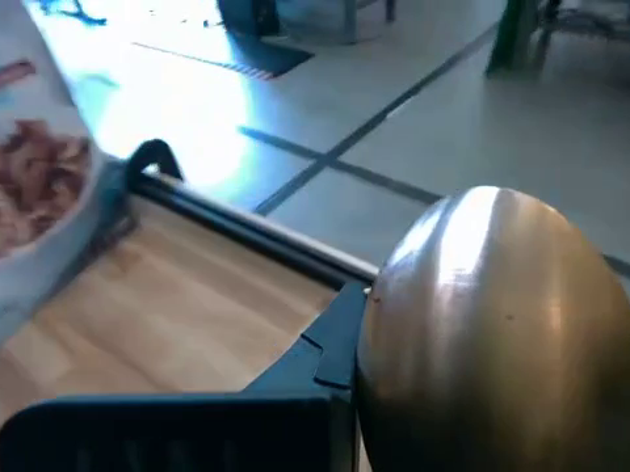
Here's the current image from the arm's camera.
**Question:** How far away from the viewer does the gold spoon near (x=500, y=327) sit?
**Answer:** ~0.05 m.

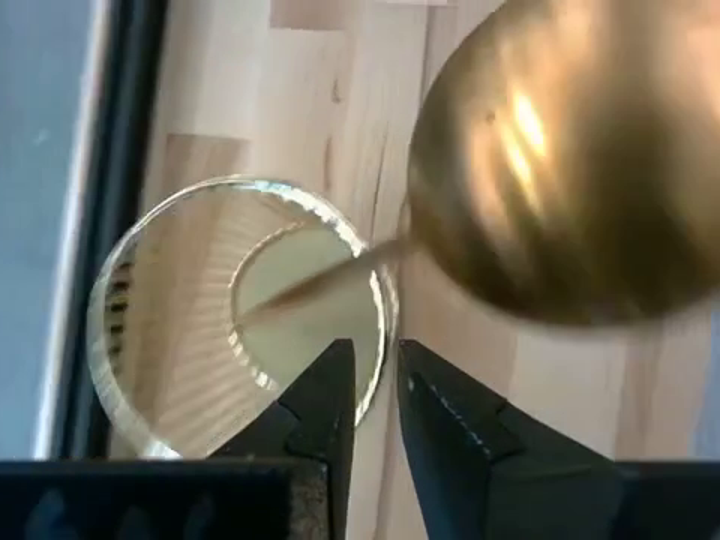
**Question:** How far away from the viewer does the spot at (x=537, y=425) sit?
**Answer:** ~0.07 m.

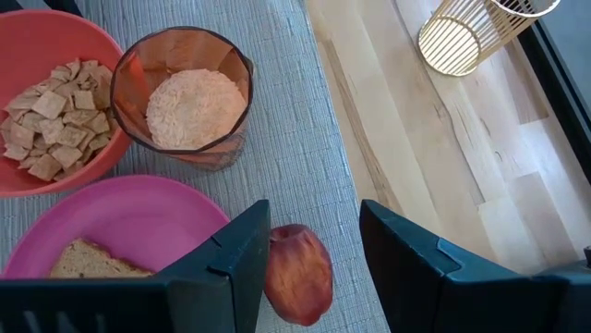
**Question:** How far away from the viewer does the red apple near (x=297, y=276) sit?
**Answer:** ~0.23 m.

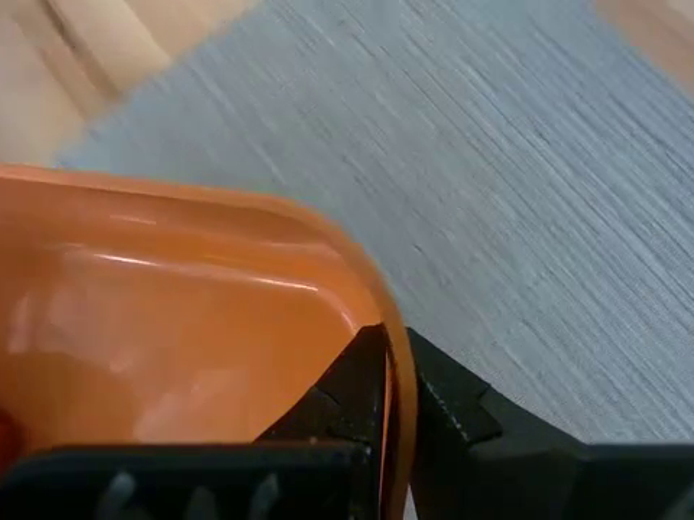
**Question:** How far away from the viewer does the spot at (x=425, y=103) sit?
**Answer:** ~0.23 m.

